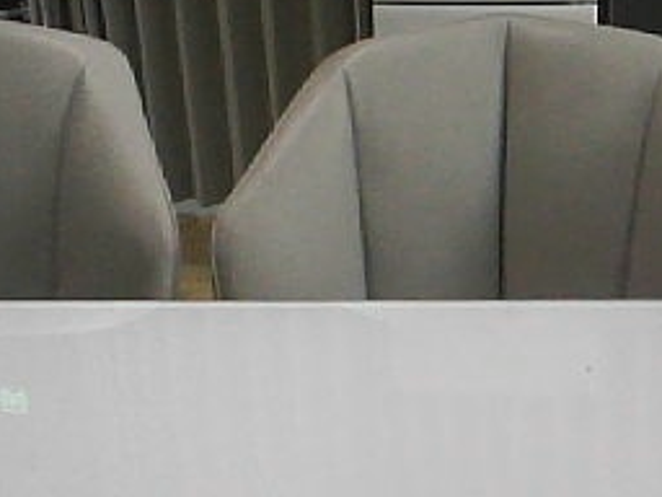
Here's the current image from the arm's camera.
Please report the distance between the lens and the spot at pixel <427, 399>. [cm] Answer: 71.3 centimetres from the camera.
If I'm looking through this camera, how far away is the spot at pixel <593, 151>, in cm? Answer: Somewhere near 111.3 centimetres.
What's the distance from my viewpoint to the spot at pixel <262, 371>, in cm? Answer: Approximately 77.5 centimetres.
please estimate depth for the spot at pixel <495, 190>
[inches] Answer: 45.8 inches or so.
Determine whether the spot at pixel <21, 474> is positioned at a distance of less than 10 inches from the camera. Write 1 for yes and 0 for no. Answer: 0
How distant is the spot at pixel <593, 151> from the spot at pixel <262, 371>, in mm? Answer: I get 463 millimetres.
